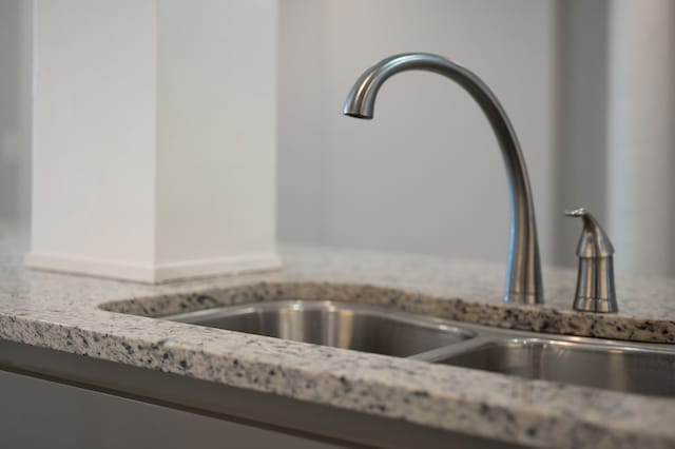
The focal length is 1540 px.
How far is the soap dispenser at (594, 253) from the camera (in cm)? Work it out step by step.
Edge pixels: (586, 209), (595, 312)
Real size ≈ 13.1 cm
Apparent size = sqrt((595 - 586)^2 + (312 - 209)^2) = 103 px
Depth = focal length * real size / apparent size = 1540 * 13.1 / 103 = 195.9 cm
